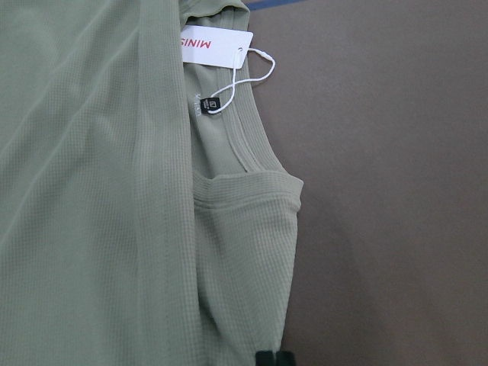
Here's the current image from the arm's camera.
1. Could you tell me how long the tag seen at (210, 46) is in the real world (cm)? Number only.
5.8
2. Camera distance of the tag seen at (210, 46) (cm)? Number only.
28.9
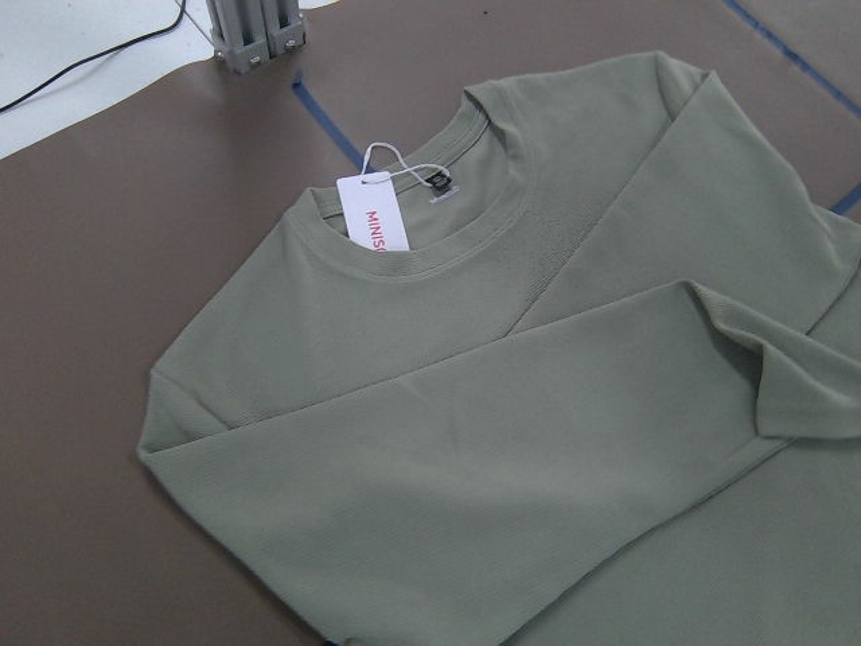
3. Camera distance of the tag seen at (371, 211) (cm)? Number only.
45.9
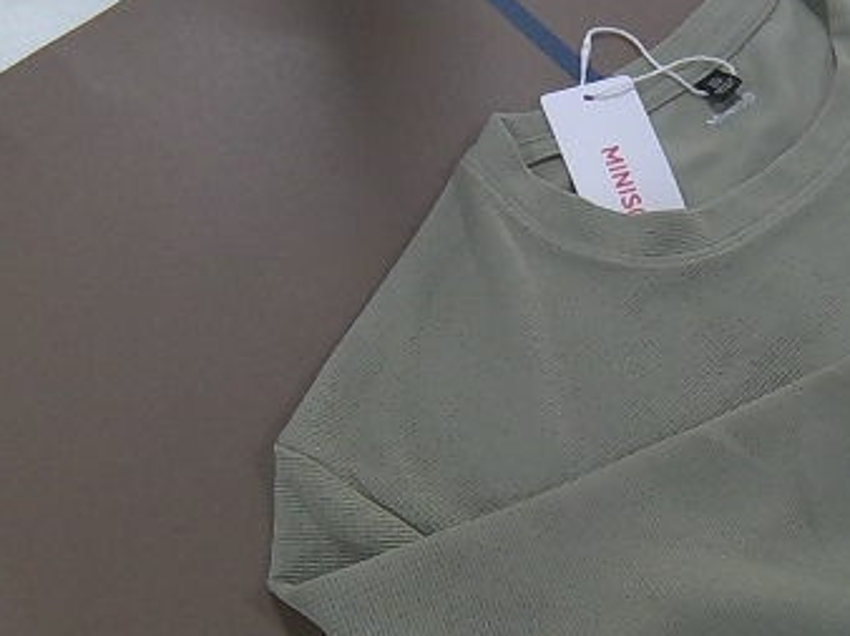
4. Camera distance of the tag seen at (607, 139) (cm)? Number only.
48.0
